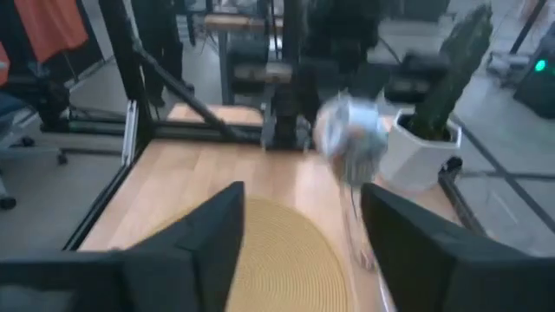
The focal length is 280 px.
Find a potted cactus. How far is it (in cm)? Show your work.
Position in the image: (425, 135)
Endpoints: (408, 190), (462, 20)
Apparent size = sqrt((462 - 408)^2 + (190 - 20)^2) = 178 px
True size: about 33.6 cm
Depth = focal length * true size / apparent size = 280 * 33.6 / 178 = 52.9 cm
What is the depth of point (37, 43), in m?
2.34
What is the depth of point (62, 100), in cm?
71.4
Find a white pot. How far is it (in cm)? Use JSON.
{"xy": [414, 157], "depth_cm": 55.4}
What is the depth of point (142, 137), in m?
0.71
